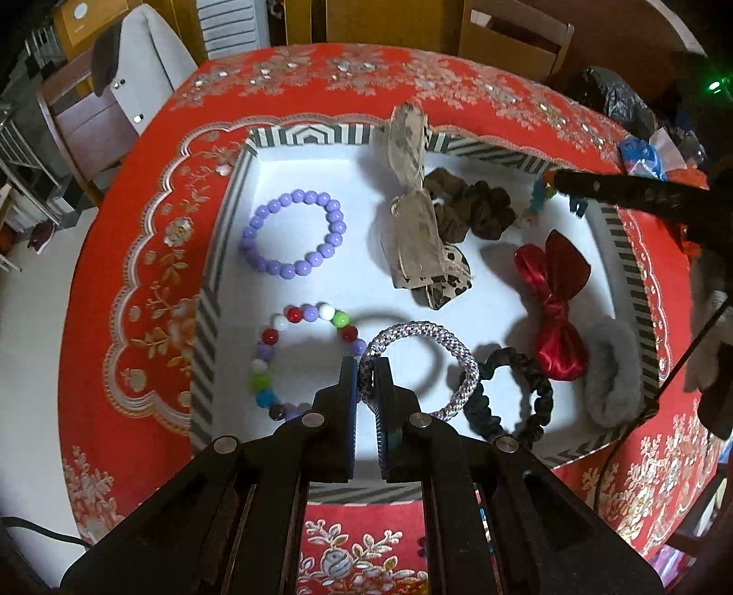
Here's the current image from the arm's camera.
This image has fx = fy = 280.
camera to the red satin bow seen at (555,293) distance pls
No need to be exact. Roughly 160 mm.
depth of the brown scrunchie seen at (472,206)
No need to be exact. The depth is 178 mm.
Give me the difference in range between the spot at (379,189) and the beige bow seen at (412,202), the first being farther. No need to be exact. Roughly 36 mm.
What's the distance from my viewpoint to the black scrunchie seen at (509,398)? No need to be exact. 154 mm from the camera.
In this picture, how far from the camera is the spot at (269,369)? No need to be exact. I'd say 150 mm.
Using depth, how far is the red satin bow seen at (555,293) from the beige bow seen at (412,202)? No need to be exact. Close to 114 mm.
